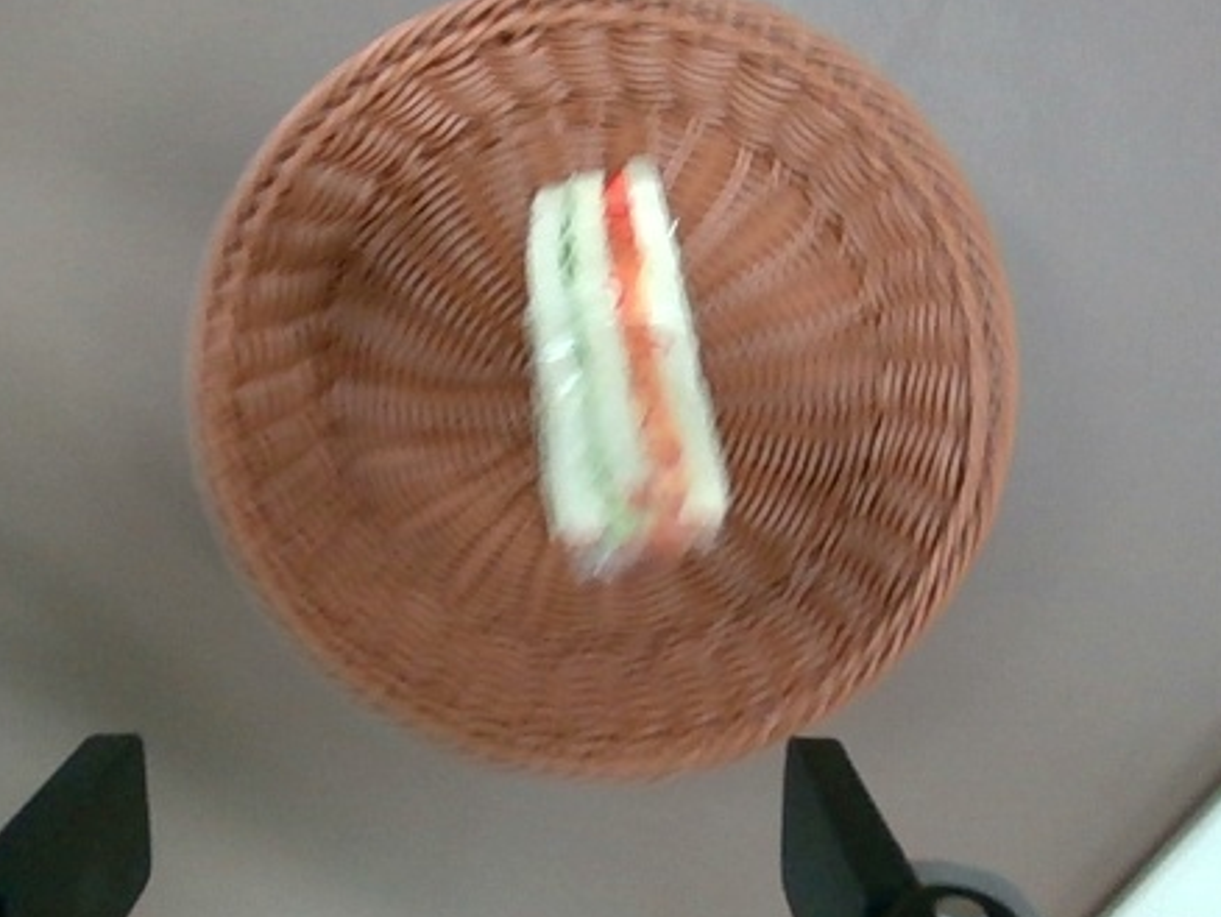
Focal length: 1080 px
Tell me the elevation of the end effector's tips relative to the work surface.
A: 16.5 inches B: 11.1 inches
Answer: B: 11.1 inches
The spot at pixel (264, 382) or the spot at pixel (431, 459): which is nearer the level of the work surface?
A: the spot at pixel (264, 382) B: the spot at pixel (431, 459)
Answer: B: the spot at pixel (431, 459)
